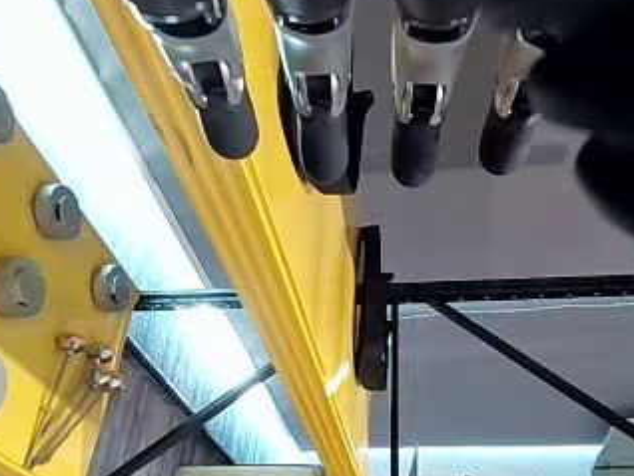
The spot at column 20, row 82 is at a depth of 120.9 cm.
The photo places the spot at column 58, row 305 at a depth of 105.1 cm.
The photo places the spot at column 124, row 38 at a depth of 35.8 cm.
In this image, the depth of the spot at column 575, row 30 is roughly 9.5 cm.
